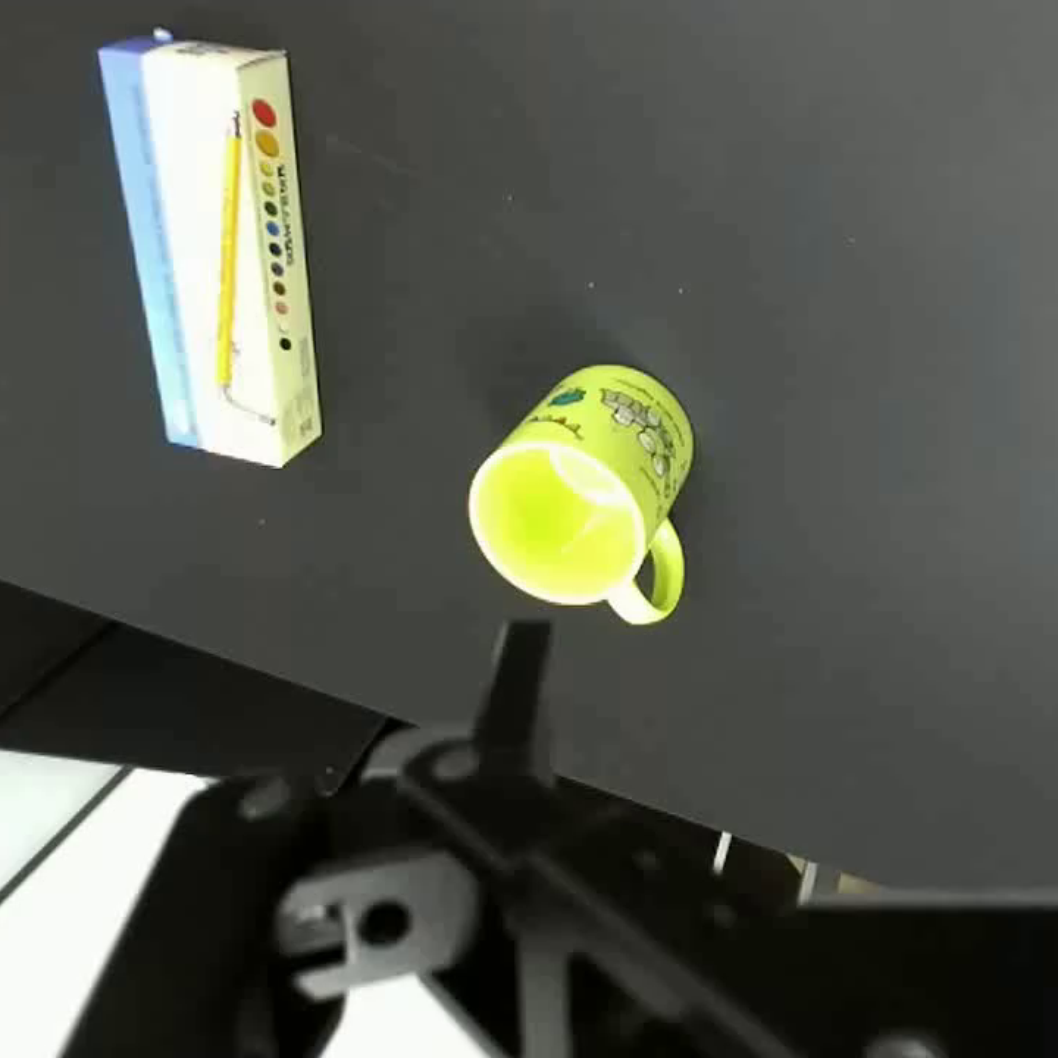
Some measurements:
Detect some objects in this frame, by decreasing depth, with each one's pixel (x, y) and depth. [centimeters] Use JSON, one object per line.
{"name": "yellow mug", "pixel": [572, 509], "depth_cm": 54.5}
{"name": "pencil box", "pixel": [203, 137], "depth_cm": 50.8}

